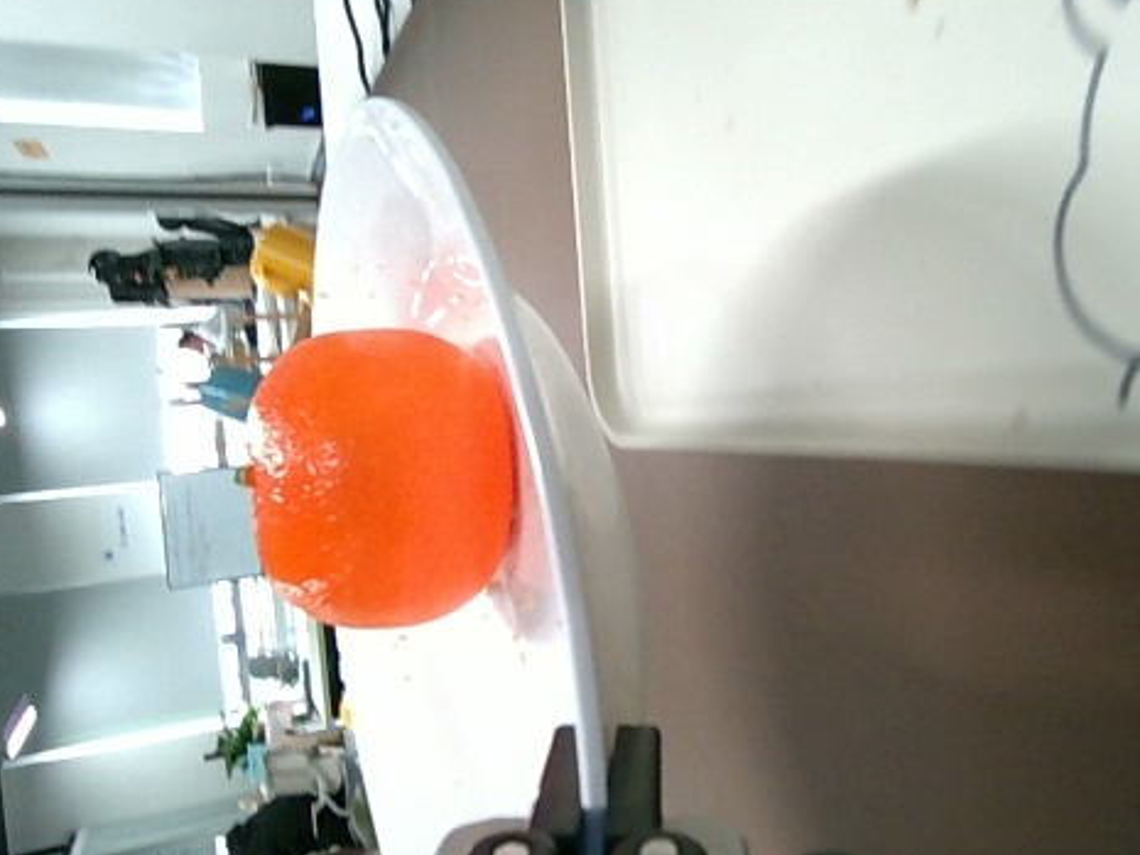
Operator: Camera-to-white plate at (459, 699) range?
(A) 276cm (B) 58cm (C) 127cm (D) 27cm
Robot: (D)
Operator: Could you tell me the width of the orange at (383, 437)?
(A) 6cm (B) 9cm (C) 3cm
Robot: (A)
